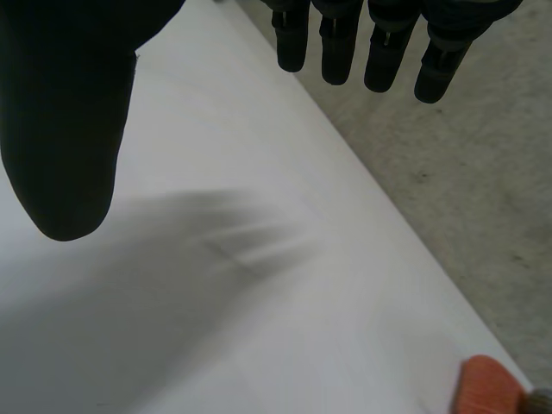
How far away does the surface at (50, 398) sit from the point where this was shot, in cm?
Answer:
Approx. 12.0 centimeters.
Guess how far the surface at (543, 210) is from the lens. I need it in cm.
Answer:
Approx. 53.8 centimeters.
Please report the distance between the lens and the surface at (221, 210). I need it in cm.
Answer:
Approx. 25.6 centimeters.
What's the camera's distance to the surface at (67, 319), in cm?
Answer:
Approx. 13.9 centimeters.
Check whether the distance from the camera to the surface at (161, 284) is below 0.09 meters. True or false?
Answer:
False.
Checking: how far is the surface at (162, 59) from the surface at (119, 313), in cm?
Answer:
Approx. 28.0 centimeters.
